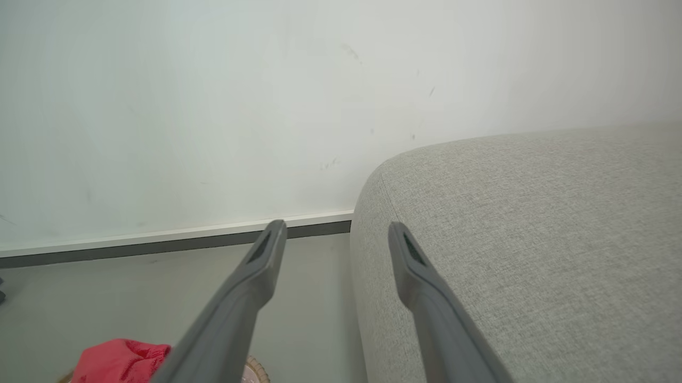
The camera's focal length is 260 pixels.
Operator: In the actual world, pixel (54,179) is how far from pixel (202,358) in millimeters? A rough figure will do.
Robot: 791
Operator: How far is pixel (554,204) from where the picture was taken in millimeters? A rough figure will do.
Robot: 194
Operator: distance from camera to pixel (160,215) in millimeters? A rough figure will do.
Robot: 629
